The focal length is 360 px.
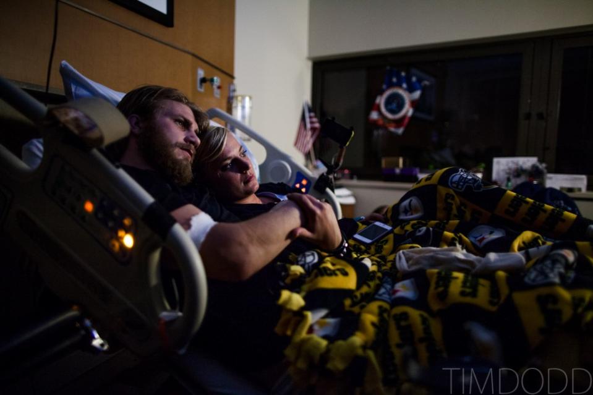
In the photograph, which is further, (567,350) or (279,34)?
(279,34)

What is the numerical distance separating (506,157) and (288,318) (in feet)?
9.89

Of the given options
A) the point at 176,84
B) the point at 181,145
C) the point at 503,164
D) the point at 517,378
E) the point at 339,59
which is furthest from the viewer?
the point at 339,59

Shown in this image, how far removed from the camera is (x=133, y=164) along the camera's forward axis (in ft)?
3.12

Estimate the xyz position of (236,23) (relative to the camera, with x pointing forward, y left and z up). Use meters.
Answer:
(2.46, 0.41, 1.20)

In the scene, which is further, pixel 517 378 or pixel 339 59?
pixel 339 59

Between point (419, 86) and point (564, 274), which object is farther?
point (419, 86)

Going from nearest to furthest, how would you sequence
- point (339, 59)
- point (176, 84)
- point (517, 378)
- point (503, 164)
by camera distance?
point (517, 378)
point (176, 84)
point (503, 164)
point (339, 59)

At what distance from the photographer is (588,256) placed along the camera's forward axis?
29.5 inches

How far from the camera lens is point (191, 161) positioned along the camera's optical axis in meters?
1.09

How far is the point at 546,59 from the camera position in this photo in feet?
9.26

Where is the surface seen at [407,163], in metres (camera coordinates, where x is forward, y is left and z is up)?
(3.38, -1.05, 0.32)

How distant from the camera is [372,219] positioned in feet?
4.75

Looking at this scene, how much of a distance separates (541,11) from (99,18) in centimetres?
297

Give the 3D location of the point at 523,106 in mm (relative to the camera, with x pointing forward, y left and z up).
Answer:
(2941, -1876, 751)

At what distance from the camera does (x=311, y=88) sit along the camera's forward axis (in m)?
3.75

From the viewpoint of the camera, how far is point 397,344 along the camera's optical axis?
2.11 feet

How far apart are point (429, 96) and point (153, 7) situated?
258cm

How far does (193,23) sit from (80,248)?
5.49 feet

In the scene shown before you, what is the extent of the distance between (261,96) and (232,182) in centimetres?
186

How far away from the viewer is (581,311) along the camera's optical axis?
58 centimetres

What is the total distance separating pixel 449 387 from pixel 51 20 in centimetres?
160

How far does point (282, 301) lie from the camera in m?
0.68
